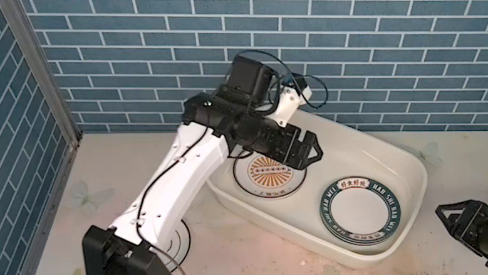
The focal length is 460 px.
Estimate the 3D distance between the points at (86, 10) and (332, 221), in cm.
70.3
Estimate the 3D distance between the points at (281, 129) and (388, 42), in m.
0.442
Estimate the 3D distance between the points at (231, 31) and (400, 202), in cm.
55.2
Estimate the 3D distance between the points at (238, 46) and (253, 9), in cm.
10.3
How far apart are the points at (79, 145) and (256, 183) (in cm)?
50.4
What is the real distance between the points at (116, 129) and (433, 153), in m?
0.858
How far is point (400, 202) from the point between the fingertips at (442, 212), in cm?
28.9
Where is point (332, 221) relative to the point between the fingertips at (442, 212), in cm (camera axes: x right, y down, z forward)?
-15.9, 3.9, 23.9
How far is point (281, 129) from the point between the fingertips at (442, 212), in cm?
31.1
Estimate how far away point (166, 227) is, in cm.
55.1
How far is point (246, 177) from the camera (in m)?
1.117
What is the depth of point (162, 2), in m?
0.978
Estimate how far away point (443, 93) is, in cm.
117.9
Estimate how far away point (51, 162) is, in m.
1.171
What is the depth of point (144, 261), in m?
0.510
